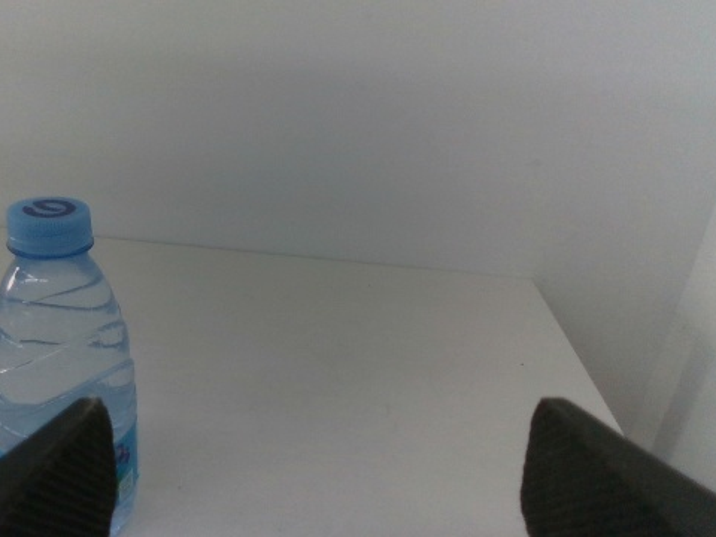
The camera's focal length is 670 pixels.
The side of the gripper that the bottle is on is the left.
